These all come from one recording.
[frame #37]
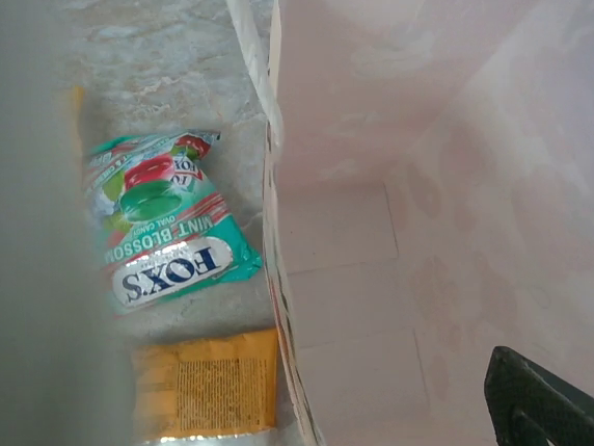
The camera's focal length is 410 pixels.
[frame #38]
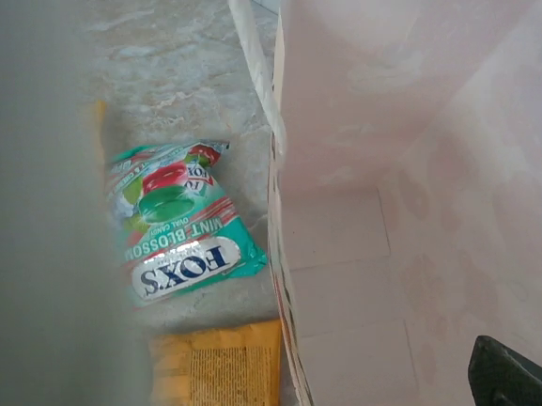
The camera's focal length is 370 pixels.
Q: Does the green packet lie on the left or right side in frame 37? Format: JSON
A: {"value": "left"}
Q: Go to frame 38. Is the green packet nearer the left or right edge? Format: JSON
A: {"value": "left"}
